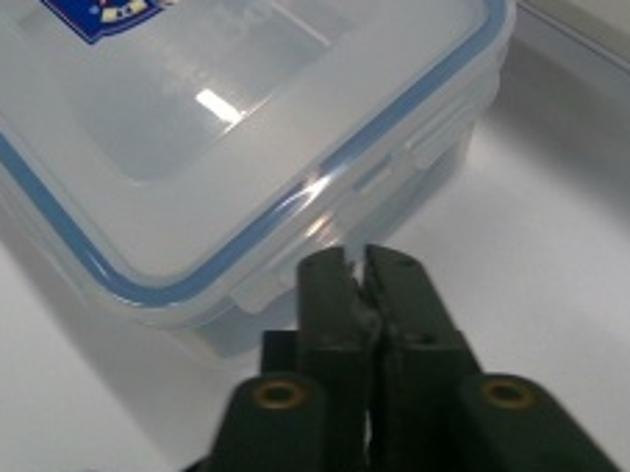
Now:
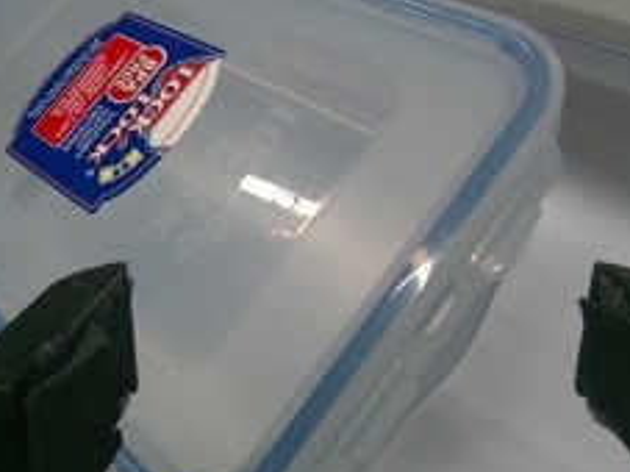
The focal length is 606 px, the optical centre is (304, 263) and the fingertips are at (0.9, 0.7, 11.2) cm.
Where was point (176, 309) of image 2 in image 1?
[149, 136]
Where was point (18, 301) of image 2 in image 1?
[12, 119]
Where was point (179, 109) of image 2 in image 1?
out of view
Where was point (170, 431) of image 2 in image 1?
[124, 231]
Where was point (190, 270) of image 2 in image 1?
[167, 108]
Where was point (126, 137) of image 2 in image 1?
out of view
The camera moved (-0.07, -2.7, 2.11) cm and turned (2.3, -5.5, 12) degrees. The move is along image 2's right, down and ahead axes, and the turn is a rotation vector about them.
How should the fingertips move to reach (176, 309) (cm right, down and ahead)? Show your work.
In image 1: (149, 136)
Lens distortion: small
With the camera's turn undone = (149, 136) rotated by (-2.3, 5.5, -12) degrees = (190, 191)
Parallax in y = 191 - 309 = -118 px
Pixels from centre = 191 - 263 = -72 px
Depth = (focal length * move down - pixels from centre * move ahead) / parallax = (606 * (-2.7) - (-72) * 2.11) / (-118) = (-1636.2 - (-151.92)) / (-118) = -1484.28 / (-118) = 12.6 cm
Right of the camera = (x - centre x) * depth / focal length = (176 - 304) * 12.6 / 606 = -2.7 cm
Down from the camera = (y - centre y) * depth / focal length = (309 - 263) * 12.6 / 606 = 1.0 cm
From the fingertips = (right, down, depth) - fingertips = (-2.7, 1.0, 12.6) - (0.9, 0.7, 11.2) = (-3.6, 0.3, 1.4) cm
Between the fingers? maybe
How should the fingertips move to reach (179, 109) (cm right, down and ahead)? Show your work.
In image 1: out of view, so can't triangulate
Depth ~ 14.3 cm
Right of the camera = (x - centre x) * depth / focal length = (179 - 304) * 14.3 / 606 = -2.9 cm
Down from the camera = (y - centre y) * depth / focal length = (109 - 263) * 14.3 / 606 = -3.6 cm
From the fingertips = (right, down, depth) - fingertips = (-2.9, -3.6, 14.3) - (0.9, 0.7, 11.2) = (-3.8, -4.3, 3.1) cm
Between the fingers? no
